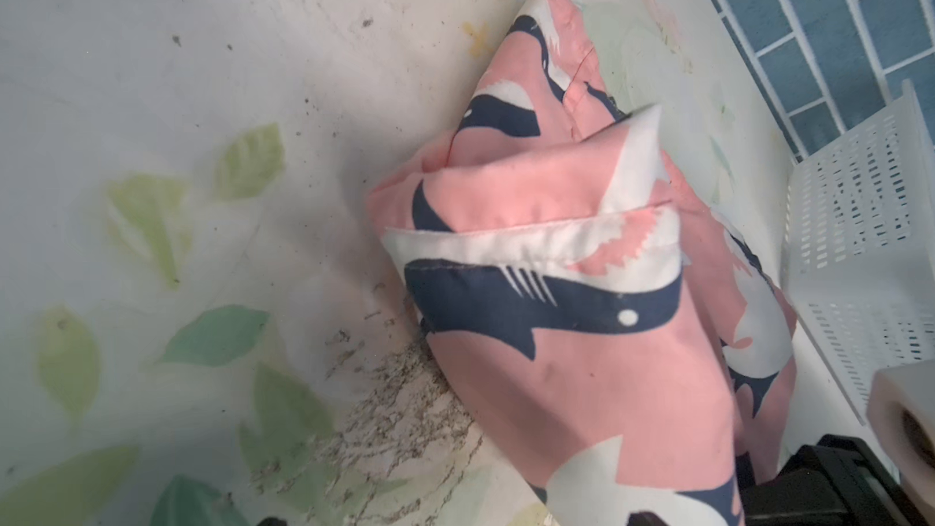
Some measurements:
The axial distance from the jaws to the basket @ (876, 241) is 25.1 cm.
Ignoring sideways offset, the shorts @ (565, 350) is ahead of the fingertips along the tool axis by 2.6 cm.
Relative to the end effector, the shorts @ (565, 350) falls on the right.
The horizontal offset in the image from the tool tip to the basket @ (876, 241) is 35.6 cm right.
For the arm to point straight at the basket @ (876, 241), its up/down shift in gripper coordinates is 2.4 cm down.
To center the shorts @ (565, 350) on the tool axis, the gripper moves 2.9 cm right and 2.7 cm up.
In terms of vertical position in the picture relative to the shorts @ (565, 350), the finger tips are further down.
